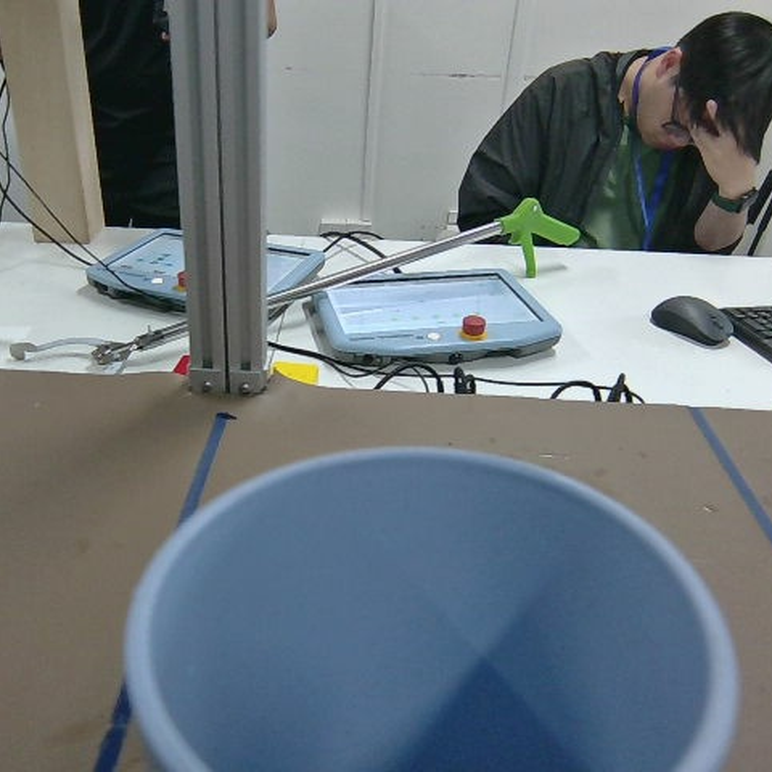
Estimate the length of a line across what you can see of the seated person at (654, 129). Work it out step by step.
Physical size ~ 46.6 cm
Edge pixels: (496, 122), (764, 135)
Apparent size = sqrt((764 - 496)**2 + (135 - 122)**2) = 268 px
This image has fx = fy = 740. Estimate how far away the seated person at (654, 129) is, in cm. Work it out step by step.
Distance = focal length * physical size / apparent size = 740 * 46.6 / 268 = 128.7 cm
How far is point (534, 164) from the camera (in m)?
1.424
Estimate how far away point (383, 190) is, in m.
2.441
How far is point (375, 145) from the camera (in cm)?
237.5
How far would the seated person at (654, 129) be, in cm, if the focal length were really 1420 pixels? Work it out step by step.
Distance = focal length * physical size / apparent size = 1420 * 46.6 / 268 = 246.9 cm
